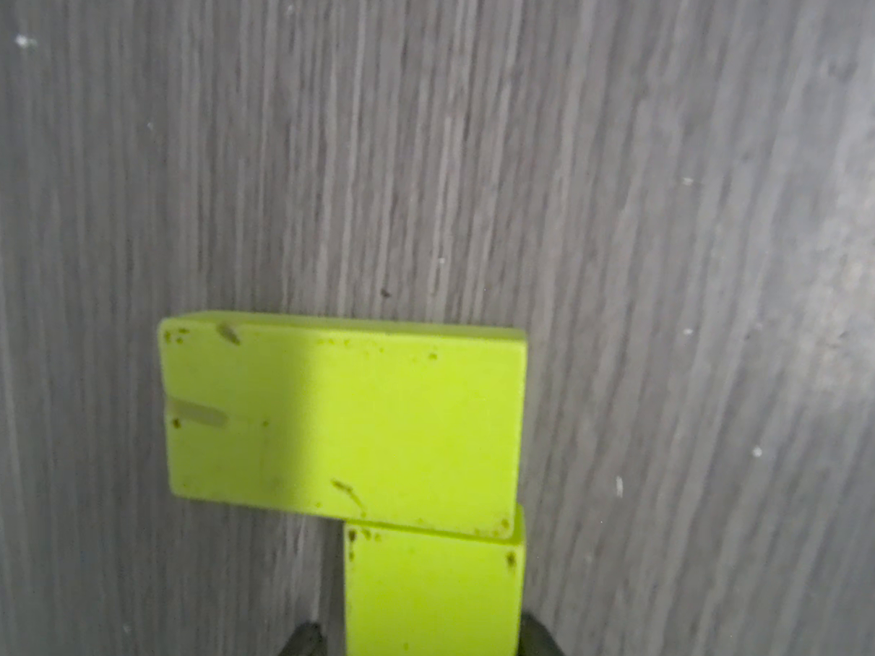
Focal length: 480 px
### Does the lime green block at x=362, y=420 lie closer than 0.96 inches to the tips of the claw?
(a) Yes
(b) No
(b)

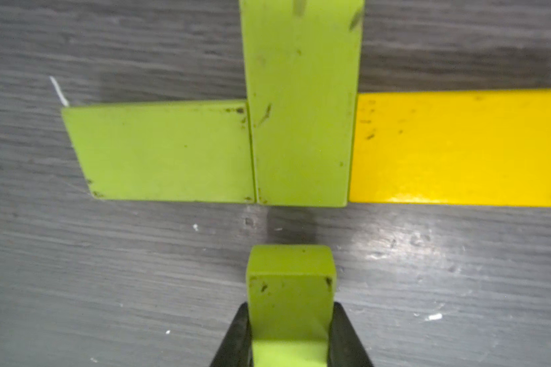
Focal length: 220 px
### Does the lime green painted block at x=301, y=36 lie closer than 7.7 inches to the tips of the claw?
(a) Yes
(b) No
(a)

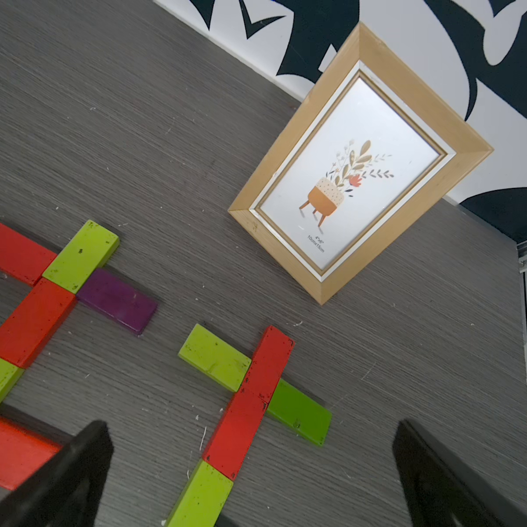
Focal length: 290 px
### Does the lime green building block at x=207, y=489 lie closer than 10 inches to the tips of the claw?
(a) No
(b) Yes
(b)

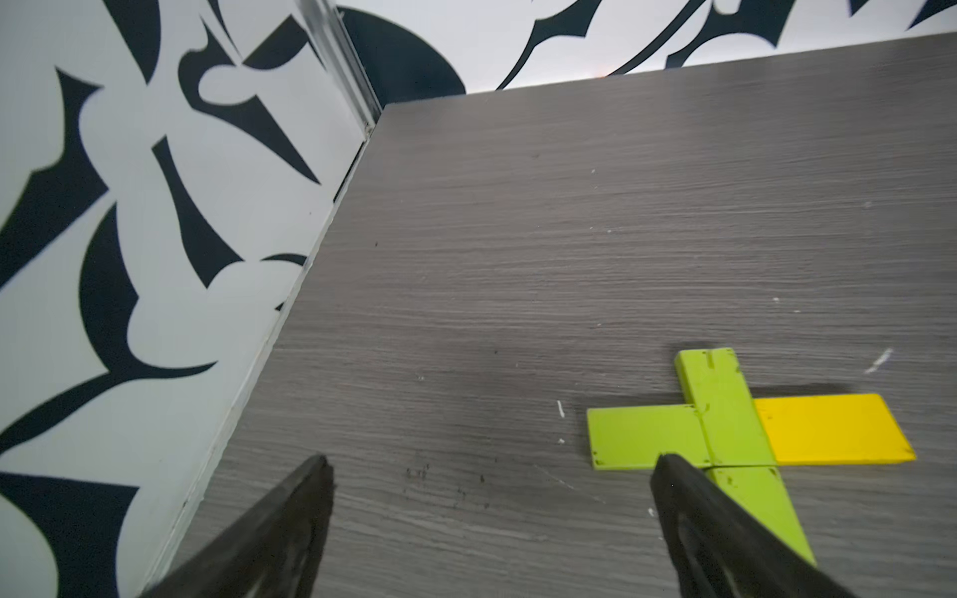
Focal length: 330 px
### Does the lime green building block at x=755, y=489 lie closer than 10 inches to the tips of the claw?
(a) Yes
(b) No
(a)

